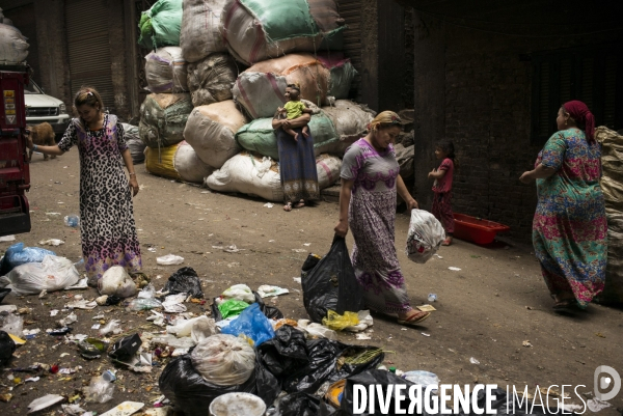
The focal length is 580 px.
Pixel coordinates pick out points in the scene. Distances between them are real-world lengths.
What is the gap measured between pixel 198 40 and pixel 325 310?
6.45 meters

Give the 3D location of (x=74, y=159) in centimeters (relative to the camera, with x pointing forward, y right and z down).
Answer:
(1190, -484, -99)

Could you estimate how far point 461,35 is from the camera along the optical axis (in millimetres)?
7227

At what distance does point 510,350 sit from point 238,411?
2.12m

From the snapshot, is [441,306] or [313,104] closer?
[441,306]

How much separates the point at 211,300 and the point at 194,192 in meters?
4.86

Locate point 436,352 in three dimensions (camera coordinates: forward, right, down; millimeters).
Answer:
(3840, 823, 950)

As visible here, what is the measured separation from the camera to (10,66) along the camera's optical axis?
13.0 feet

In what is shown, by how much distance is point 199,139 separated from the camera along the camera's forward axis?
8.88 m

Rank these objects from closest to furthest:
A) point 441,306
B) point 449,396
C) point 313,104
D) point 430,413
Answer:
point 430,413, point 449,396, point 441,306, point 313,104

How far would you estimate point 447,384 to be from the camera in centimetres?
337

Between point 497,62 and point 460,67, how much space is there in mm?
549

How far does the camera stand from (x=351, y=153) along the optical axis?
4109 mm

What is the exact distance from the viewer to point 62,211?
7.66 meters

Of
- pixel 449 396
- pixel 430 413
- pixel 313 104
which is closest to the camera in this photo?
pixel 430 413

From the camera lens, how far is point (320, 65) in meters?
9.16

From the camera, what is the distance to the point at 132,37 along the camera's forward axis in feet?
47.5

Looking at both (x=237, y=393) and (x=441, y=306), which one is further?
(x=441, y=306)

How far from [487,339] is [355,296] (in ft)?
3.21

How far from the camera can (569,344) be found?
414 cm

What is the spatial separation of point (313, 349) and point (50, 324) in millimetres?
1924

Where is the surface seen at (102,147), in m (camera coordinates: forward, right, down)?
(4.58, -1.64, -0.47)

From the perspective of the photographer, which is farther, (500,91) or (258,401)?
(500,91)
